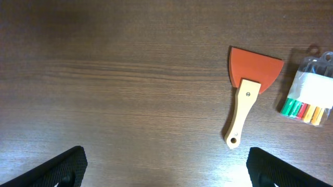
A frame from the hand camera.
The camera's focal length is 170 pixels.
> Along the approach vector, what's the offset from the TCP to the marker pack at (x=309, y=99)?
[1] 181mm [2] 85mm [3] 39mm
1
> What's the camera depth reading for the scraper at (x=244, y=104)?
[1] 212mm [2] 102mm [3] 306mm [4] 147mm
3
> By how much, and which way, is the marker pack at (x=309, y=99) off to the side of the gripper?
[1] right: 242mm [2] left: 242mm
1
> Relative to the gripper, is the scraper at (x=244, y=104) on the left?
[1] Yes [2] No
2
